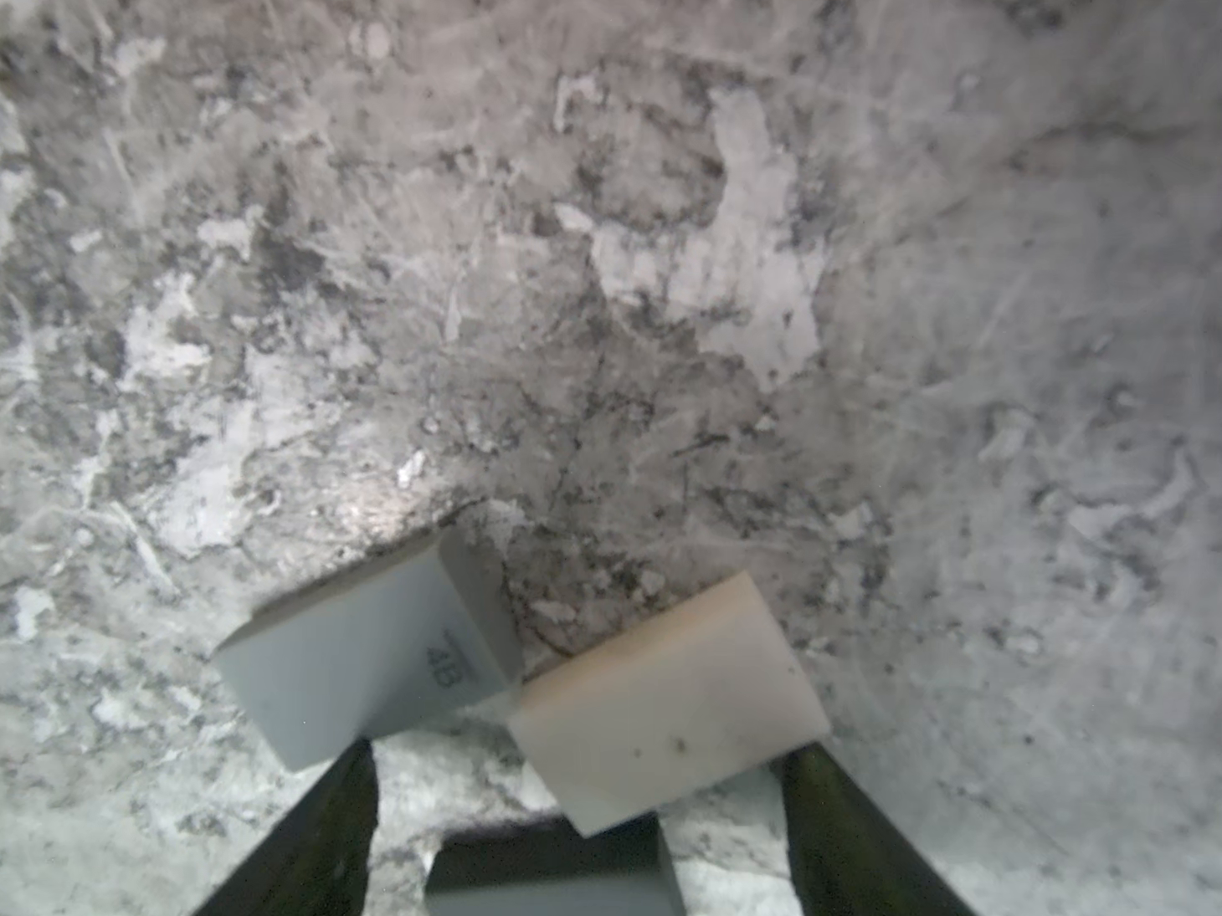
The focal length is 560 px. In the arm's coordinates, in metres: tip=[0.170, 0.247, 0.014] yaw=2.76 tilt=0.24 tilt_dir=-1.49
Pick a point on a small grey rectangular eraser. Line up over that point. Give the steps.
Small grey rectangular eraser: at (542, 901)
Where the gripper would land: (585, 777)
Offset right in the image ≈ -0.007 m
Offset up in the image ≈ -0.022 m
Image right, in the arm's axes = (cos(yaw), sin(yaw)) = (cos(2.76), sin(2.76)) = (-0.928, 0.372)
Image up, in the arm's axes = (-sin(yaw), cos(yaw)) = (-0.372, -0.928)
Move = offset right × image right + offset up × image up = -0.007 × (-0.928, 0.372) + (-0.022) × (-0.372, -0.928) = (0.015, 0.018) m
New position = tip + move = (0.170, 0.247) + (0.015, 0.018) = (0.185, 0.265) m
Length of the move = √(0.015² + 0.018²) = 0.023 m
Already lined up (within 0.02 m)? 0.023 ≥ 0.02, so no
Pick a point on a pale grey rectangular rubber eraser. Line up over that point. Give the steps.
Pale grey rectangular rubber eraser: at (380, 650)
Where the gripper would land: (585, 777)
Offset right in the image ≈ -0.032 m
Offset up in the image ≈ 0.024 m
Image right, in the arm's axes = (cos(yaw), sin(yaw)) = (cos(2.76), sin(2.76)) = (-0.928, 0.372)
Image up, in the arm's axes = (-sin(yaw), cos(yaw)) = (-0.372, -0.928)
Move = offset right × image right + offset up × image up = -0.032 × (-0.928, 0.372) + 0.024 × (-0.372, -0.928) = (0.021, -0.034) m
New position = tip + move = (0.170, 0.247) + (0.021, -0.034) = (0.191, 0.213) m
Length of the move = √(0.021² + (-0.034)²) = 0.040 m
Already lined up (within 0.02 m)? 0.040 ≥ 0.02, so no
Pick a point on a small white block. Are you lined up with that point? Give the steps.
Small white block: at (687, 698)
Where the gripper would land: (585, 777)
Offset right in the image ≈ 0.015 m
Offset up in the image ≈ 0.018 m
Image right, in the arm's axes = (cos(yaw), sin(yaw)) = (cos(2.76), sin(2.76)) = (-0.928, 0.372)
Image up, in the arm's axes = (-sin(yaw), cos(yaw)) = (-0.372, -0.928)
Move = offset right × image right + offset up × image up = 0.015 × (-0.928, 0.372) + 0.018 × (-0.372, -0.928) = (-0.021, -0.011) m
New position = tip + move = (0.170, 0.247) + (-0.021, -0.011) = (0.149, 0.236) m
Length of the move = √((-0.021)² + (-0.011)²) = 0.024 m
Lined up (within 0.02 m)? 0.024 ≥ 0.02, so no
